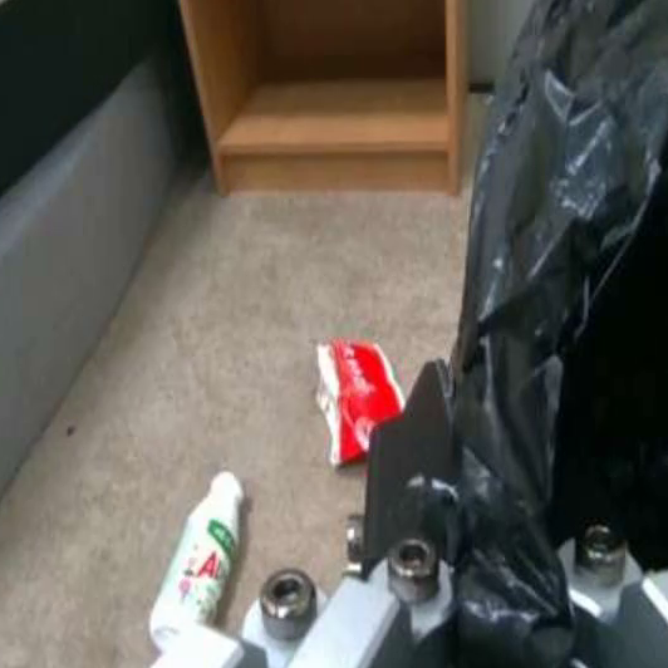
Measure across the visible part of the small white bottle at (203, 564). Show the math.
True size ≈ 4.9 cm
Opposite edges: (175, 553), (231, 575)
Apparent size = √((231 − 175)² + (575 − 553)²) = 60 px
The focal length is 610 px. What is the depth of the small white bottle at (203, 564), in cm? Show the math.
Depth = focal length × true size ÷ apparent size = 610 × 4.9 ÷ 60 = 49.8 cm
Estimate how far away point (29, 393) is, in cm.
65.6
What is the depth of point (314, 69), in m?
1.097
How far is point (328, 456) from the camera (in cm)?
63.8
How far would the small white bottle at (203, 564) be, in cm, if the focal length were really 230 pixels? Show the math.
Depth = focal length × true size ÷ apparent size = 230 × 4.9 ÷ 60 = 18.8 cm
